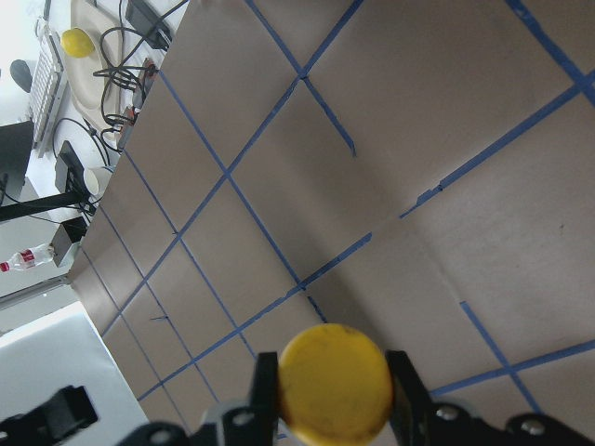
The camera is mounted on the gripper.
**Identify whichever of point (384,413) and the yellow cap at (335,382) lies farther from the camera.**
the yellow cap at (335,382)

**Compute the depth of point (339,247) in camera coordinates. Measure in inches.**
26.1 in

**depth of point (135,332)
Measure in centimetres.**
123.6 cm

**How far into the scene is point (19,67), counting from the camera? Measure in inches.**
52.9 in

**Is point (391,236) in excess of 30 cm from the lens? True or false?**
true

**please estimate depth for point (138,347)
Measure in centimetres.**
126.1 cm

